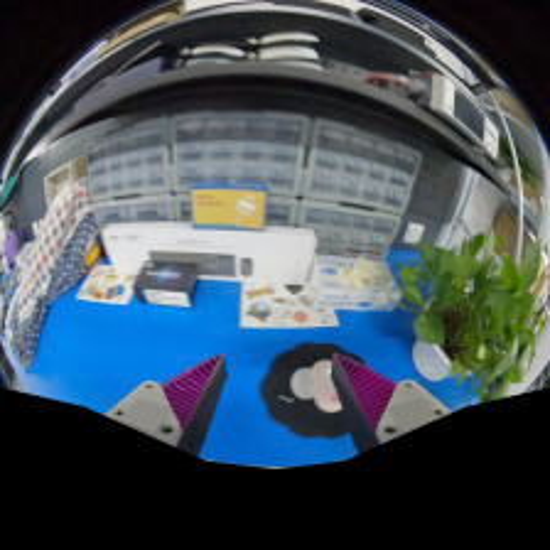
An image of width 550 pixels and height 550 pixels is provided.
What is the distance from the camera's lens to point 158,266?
45.8 centimetres

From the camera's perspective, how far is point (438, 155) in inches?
19.03

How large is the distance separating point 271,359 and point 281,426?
13.0cm

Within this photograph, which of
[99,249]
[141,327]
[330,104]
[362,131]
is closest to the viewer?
[362,131]

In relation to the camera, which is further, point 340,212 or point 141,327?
point 340,212

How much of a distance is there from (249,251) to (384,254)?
0.388 m

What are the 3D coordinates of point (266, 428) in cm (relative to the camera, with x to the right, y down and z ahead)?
(-1.4, 24.5, 27.7)

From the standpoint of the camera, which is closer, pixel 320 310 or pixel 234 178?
pixel 234 178

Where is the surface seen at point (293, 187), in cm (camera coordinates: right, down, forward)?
(3.9, -18.8, 44.2)

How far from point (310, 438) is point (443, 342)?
0.892 feet

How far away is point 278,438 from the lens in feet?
0.868

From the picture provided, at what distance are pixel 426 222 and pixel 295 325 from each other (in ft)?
2.160

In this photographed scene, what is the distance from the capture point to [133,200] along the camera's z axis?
43.1cm

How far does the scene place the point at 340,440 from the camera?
26.0 centimetres

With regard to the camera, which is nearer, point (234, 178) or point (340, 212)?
point (234, 178)

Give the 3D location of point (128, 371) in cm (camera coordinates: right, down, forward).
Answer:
(-28.0, 18.7, 30.4)

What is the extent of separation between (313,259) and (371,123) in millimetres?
435

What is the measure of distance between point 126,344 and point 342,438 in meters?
0.446

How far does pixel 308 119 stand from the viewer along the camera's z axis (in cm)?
33.6

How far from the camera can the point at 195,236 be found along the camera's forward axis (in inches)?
17.25

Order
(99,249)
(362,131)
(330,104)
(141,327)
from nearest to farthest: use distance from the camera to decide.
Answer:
1. (362,131)
2. (141,327)
3. (330,104)
4. (99,249)

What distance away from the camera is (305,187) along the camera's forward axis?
442 millimetres

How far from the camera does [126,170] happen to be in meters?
0.378
